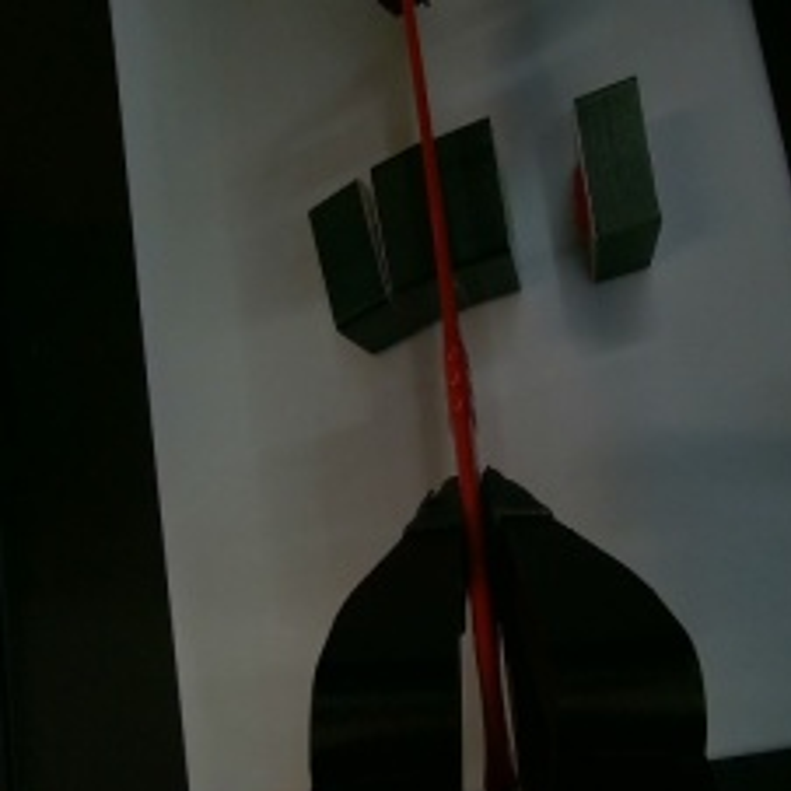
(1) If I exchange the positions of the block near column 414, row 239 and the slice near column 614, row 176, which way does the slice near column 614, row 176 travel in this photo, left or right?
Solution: left
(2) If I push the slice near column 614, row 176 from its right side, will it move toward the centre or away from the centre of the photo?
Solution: toward the centre
